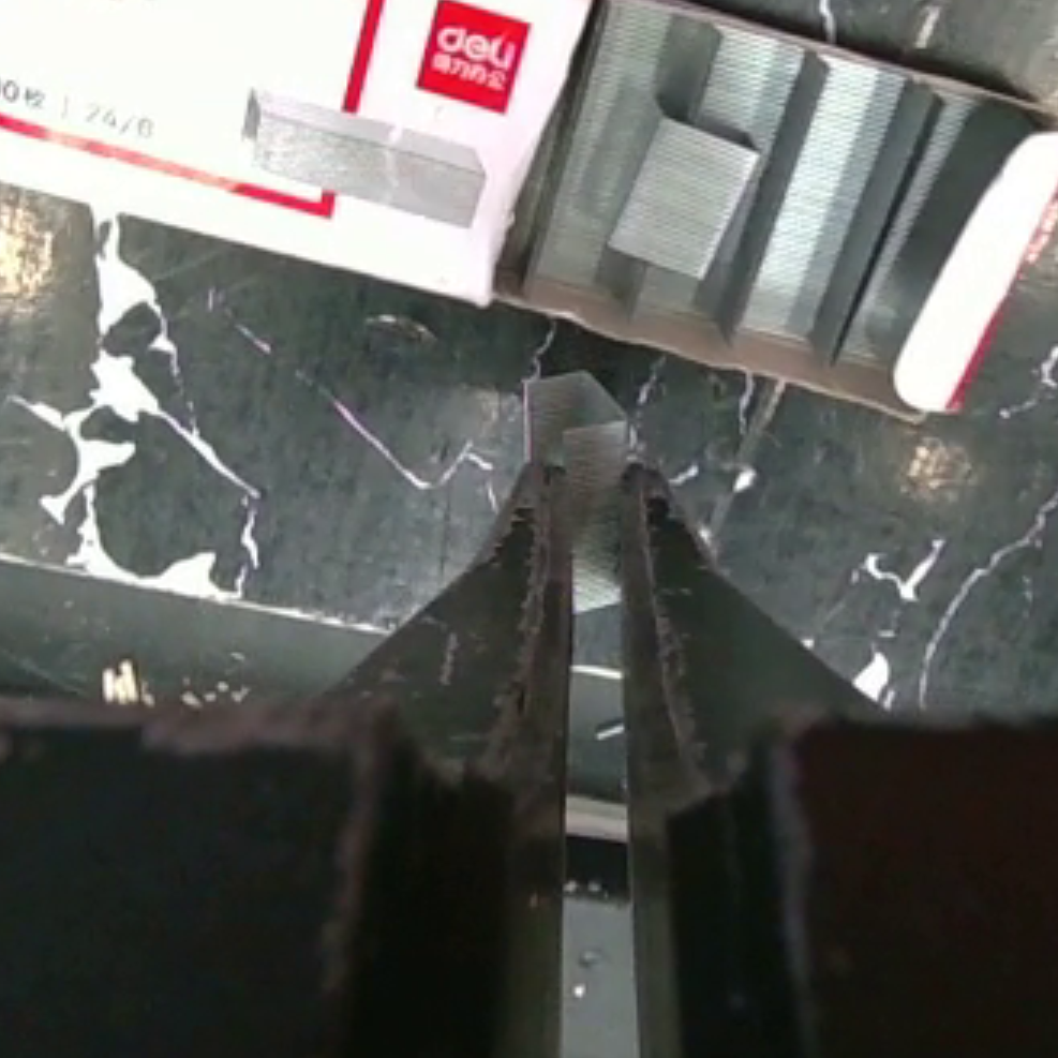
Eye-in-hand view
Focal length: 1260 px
Q: How far away does the staples sit from the point where this was shot, in cm? Answer in JSON.
A: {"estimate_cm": 13.6}
Q: length the staples please
Use cm. Answer in JSON.
A: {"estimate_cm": 2.6}
Q: Need depth of the flat staple box from the camera. Use cm. Answer in JSON.
A: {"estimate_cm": 12.8}
